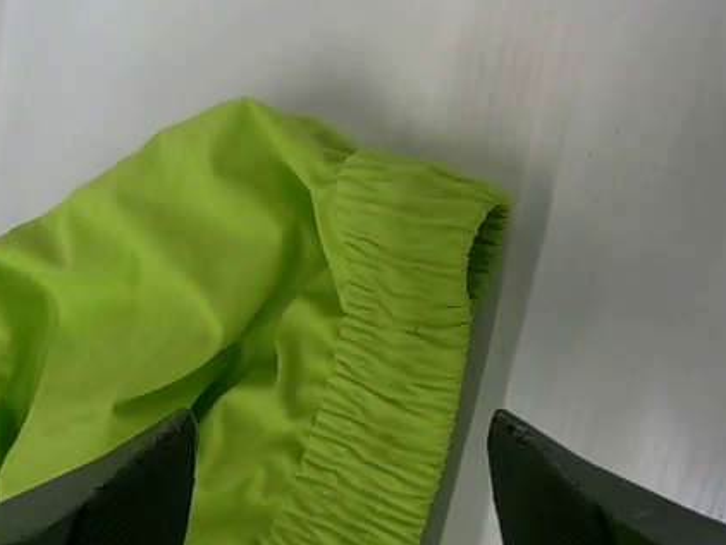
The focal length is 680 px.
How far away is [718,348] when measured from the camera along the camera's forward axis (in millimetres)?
191

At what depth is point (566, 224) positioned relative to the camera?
0.218 meters

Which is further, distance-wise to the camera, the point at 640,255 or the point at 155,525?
the point at 640,255

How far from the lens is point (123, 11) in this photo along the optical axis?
1.208ft

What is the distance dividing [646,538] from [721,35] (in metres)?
0.164

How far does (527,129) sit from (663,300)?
0.226ft

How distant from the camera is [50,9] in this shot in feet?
1.368

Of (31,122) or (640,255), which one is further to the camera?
(31,122)

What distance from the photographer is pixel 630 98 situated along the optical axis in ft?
0.676

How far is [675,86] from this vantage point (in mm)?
198

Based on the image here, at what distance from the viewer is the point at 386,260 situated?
20.5 cm

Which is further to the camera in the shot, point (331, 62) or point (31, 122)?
point (31, 122)

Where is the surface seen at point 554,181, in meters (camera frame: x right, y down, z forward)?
(0.059, -0.028, 0.221)

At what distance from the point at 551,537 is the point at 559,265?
5.07 inches

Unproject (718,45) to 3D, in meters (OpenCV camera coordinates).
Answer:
(0.095, -0.061, 0.192)

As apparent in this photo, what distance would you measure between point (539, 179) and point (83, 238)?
18.1 centimetres

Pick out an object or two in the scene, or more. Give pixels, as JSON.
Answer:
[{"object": "elastic waistband", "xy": [389, 361]}]

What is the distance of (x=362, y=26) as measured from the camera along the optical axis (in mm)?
267
